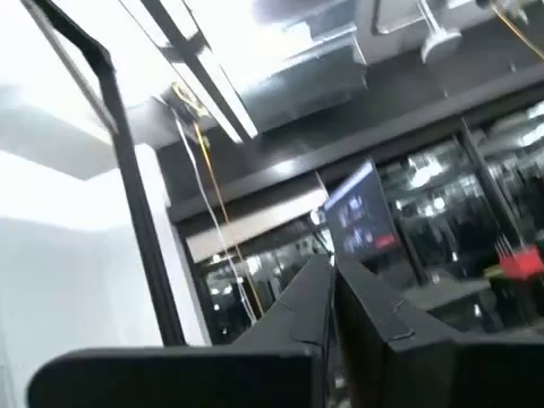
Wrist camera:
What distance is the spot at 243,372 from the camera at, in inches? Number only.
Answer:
1.3
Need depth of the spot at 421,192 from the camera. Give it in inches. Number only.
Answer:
136.7
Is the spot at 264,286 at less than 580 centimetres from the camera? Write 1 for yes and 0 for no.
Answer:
1
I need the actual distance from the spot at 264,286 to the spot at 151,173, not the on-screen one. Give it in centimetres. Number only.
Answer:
161.2
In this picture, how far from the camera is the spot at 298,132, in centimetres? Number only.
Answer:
362.1
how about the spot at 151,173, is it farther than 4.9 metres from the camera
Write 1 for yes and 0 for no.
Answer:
0
